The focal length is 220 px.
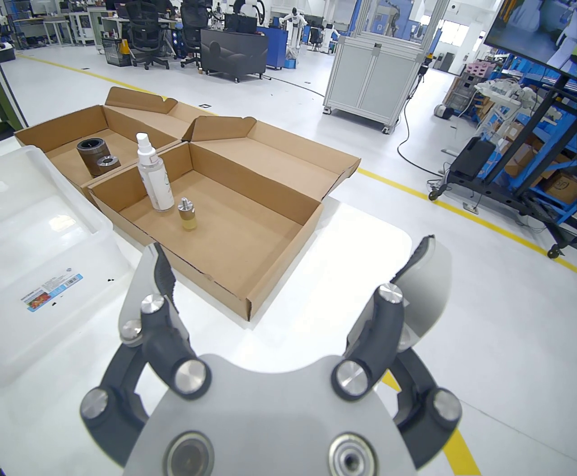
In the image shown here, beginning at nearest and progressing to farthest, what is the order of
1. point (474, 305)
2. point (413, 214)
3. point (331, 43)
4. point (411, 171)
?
1. point (474, 305)
2. point (413, 214)
3. point (411, 171)
4. point (331, 43)

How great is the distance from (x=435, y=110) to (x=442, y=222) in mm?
3000

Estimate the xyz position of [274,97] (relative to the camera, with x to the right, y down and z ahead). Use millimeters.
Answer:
(-109, -1758, 2878)

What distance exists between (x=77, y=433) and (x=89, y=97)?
3186 millimetres

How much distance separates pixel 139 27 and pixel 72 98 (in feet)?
5.911

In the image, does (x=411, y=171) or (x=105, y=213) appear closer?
(x=105, y=213)

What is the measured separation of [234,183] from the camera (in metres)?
0.457

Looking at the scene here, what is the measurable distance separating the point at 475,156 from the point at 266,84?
9.857 ft

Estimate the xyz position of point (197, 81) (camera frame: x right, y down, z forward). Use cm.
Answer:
(-120.7, -205.9, 297.1)

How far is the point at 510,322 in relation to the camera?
3.132 feet

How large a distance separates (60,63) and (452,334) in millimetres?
5689

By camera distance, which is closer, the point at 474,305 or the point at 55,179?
the point at 55,179

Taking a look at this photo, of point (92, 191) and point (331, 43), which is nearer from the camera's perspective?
point (92, 191)

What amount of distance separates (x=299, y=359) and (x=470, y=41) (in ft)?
24.460

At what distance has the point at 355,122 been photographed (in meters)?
2.566

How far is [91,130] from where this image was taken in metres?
0.550

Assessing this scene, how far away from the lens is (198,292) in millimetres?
309

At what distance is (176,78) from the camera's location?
9.821 ft

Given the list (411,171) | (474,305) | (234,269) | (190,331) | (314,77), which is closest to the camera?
(190,331)

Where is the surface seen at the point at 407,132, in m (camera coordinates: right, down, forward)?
(1.536, -1.177, 2.588)

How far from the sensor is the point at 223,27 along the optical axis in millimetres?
3125

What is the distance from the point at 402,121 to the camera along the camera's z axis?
288.6 centimetres

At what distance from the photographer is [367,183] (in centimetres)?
167.3
